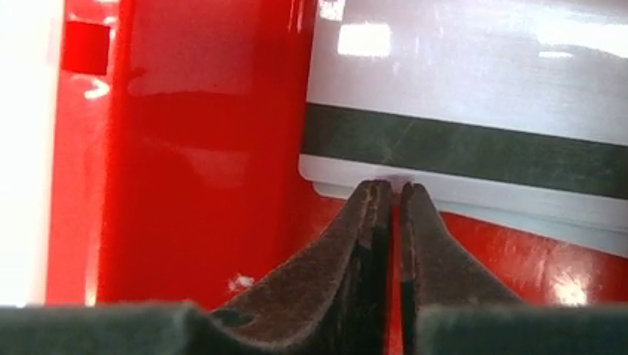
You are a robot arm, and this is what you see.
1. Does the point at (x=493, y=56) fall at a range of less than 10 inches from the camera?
yes
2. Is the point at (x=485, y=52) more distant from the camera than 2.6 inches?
yes
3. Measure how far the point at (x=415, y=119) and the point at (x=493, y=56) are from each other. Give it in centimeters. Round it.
approx 2 centimeters
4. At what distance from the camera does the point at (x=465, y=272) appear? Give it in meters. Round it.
I'd estimate 0.09 meters.
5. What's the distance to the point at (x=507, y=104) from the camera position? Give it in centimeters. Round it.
Close to 14 centimeters.
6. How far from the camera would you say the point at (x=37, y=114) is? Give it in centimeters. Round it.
Looks like 10 centimeters.
